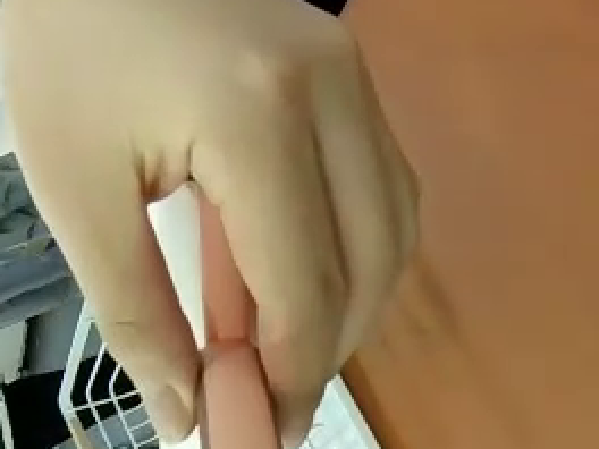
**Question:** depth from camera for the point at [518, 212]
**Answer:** 0.515 m

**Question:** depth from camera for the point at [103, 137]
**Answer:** 0.217 m

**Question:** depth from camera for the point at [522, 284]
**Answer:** 0.523 m

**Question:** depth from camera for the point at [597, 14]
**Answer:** 0.434 m

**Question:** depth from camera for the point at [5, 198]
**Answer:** 2.875 m

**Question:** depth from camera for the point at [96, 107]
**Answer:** 0.217 m

